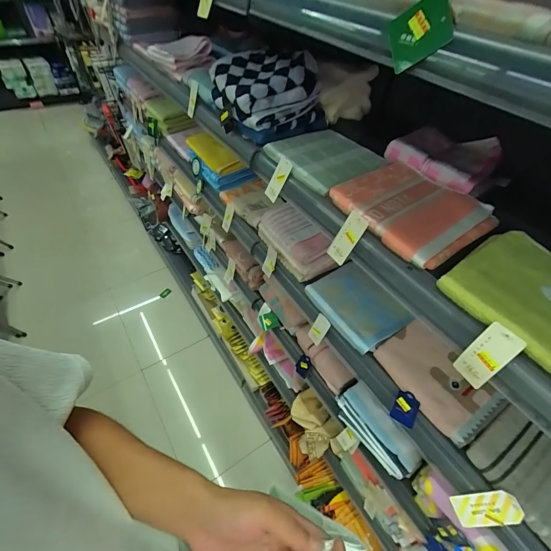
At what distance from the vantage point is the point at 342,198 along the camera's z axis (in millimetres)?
461

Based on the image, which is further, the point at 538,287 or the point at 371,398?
the point at 371,398

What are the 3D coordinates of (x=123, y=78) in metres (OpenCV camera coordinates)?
(-0.624, -0.807, 1.260)

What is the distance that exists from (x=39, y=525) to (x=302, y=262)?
21.21 inches

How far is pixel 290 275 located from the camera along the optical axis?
721 millimetres

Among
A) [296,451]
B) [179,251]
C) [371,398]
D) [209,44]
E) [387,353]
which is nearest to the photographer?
[387,353]

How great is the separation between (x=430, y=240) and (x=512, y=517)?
1.294 ft

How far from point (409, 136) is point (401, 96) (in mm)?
140

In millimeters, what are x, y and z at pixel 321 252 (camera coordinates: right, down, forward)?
(101, -51, 678)

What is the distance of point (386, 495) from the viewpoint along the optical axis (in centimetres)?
78.7

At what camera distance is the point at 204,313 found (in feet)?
5.489

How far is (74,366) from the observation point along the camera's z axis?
0.355 m

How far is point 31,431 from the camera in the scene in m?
0.253

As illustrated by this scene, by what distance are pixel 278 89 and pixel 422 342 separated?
0.549 m

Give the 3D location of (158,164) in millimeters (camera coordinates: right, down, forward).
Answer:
(-508, -483, 1334)

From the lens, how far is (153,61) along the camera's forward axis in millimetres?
823

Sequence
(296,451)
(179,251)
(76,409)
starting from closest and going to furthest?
(76,409), (296,451), (179,251)

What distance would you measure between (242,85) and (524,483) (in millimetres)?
783

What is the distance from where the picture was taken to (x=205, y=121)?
2.262ft

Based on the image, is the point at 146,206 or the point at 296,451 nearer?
the point at 296,451

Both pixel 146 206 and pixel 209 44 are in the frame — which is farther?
pixel 146 206

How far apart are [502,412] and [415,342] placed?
0.544ft

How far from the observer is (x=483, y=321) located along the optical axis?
1.117ft
